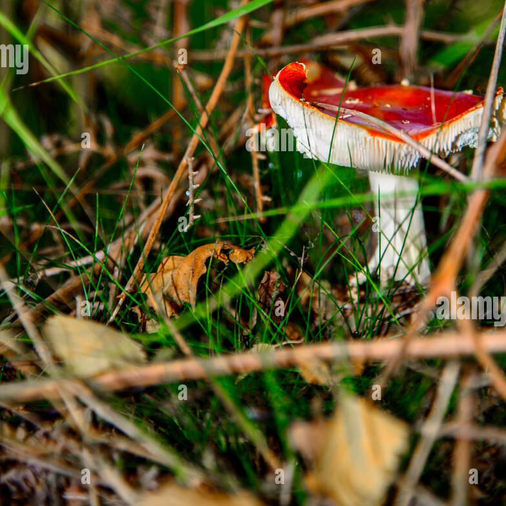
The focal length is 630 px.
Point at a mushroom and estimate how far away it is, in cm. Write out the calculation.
Position in the image: (382, 146)
Endpoints: (290, 63), (428, 259)
Size in the image = √((428 - 290)² + (259 - 63)²) = 240 px
Actual size ≈ 9.2 cm
Depth = focal length × actual size / size in the image = 630 × 9.2 / 240 = 24.1 cm
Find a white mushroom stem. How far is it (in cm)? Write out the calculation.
Position in the image: (398, 231)
Endpoints: (392, 174), (401, 281)
Size in the image = √((401 - 392)² + (281 - 174)²) = 107 px
Actual size ≈ 4.7 cm
Depth = focal length × actual size / size in the image = 630 × 4.7 / 107 = 27.7 cm
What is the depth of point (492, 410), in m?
0.198
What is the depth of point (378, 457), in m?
0.150
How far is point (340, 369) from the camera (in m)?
0.200
